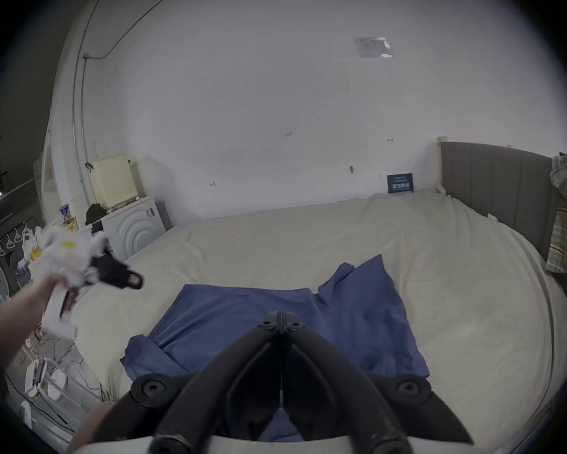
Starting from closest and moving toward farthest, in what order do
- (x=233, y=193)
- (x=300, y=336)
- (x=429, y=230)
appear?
(x=300, y=336)
(x=429, y=230)
(x=233, y=193)

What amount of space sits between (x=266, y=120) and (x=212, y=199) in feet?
2.35

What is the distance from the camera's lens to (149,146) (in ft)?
4.29

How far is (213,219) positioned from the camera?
4.317 feet

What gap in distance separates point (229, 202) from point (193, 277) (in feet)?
2.75

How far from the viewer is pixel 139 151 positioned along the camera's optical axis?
135.6 cm

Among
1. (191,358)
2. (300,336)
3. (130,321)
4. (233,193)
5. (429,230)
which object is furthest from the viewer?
(233,193)

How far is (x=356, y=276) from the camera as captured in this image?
39.9cm

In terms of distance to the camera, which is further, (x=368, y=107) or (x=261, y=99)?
(x=261, y=99)

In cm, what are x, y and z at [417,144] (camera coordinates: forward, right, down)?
(86.6, 82.1, -51.5)

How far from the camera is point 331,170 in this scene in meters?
1.08

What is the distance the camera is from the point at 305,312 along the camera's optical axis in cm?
36.0

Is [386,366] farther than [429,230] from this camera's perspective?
No

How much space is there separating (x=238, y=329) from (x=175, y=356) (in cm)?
15.8

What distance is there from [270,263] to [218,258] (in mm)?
241

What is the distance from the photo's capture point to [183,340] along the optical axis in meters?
0.33

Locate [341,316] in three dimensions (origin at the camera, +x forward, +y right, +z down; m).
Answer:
(0.332, 0.117, 0.179)

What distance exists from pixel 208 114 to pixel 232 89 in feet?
0.81

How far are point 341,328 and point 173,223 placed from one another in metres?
1.75

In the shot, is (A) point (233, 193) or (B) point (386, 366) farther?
(A) point (233, 193)

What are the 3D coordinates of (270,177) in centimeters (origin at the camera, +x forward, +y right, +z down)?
(118.7, -8.5, -33.0)

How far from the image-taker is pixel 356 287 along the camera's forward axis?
375 millimetres

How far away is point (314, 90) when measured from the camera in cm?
90.1
